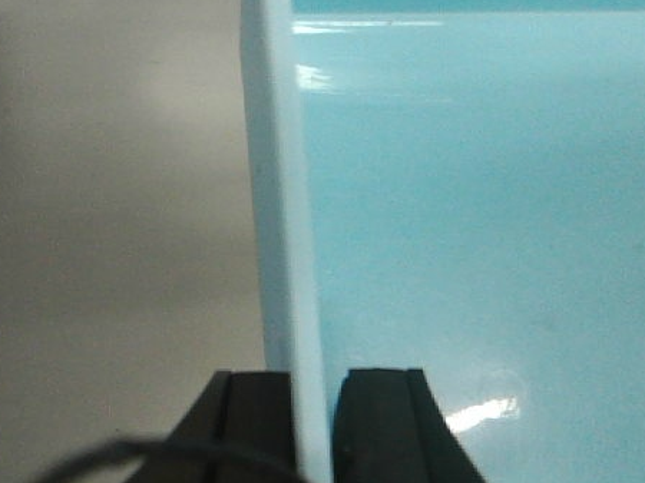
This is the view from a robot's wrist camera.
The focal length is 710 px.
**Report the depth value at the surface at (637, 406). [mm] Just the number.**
191

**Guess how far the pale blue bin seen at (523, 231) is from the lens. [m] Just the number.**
0.194

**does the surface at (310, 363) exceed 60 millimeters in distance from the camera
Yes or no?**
yes

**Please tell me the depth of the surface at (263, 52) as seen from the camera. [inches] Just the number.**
4.5

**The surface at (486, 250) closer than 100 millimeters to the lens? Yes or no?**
no

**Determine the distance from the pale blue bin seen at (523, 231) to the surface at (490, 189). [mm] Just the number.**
14

